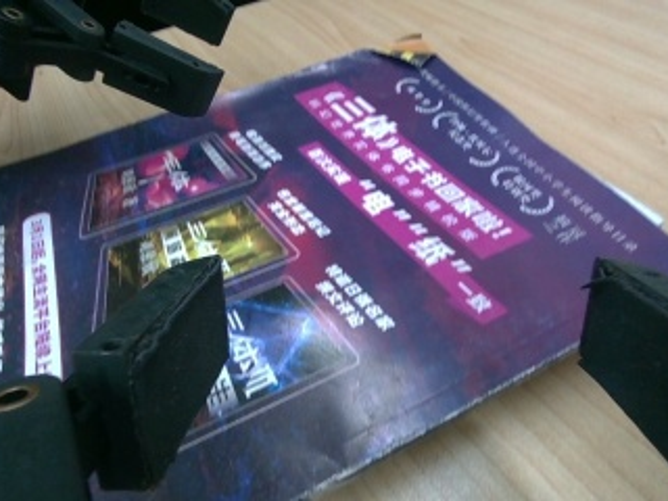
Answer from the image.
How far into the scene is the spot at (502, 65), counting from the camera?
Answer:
Around 28.7 cm.
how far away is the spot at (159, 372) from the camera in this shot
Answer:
Around 7.2 cm.
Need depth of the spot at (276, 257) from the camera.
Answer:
Around 16.4 cm.
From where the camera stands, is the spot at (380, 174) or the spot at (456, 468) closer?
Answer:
The spot at (456, 468).
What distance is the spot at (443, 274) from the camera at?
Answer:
Around 15.2 cm.
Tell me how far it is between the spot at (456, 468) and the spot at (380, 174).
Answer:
Around 11.3 cm.
